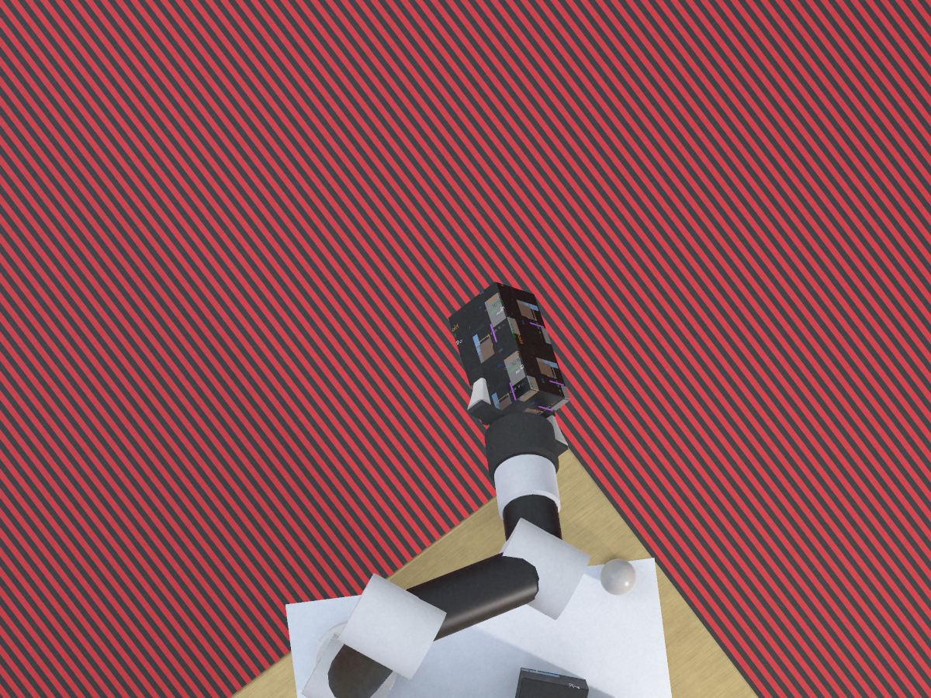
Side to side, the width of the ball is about 0.04 metres.
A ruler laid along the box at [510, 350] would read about 0.14 metres.
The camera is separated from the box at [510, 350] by 2.74 metres.
